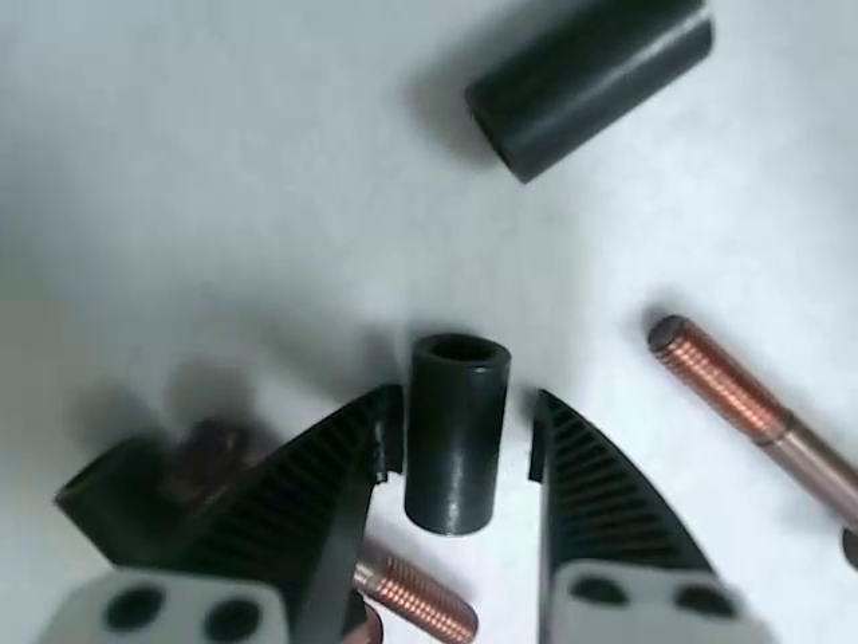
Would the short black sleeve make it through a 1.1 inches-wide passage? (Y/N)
Y
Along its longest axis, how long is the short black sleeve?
1.4 inches
